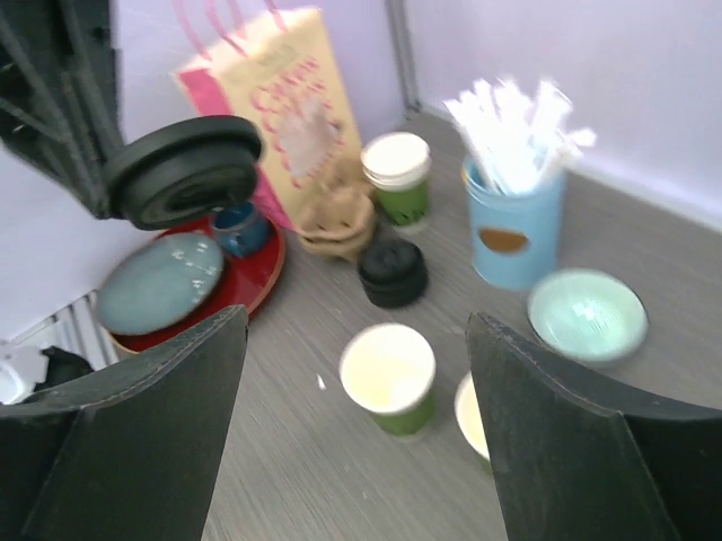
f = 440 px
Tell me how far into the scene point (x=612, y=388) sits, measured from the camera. 83 mm.
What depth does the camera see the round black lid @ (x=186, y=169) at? 196 mm, roughly.
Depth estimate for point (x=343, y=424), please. Approximately 496 mm.
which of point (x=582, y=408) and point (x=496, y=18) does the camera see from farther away Point (x=496, y=18) is farther.
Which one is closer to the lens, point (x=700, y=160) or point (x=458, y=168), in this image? That would be point (x=700, y=160).
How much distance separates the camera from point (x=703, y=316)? Close to 475 mm.
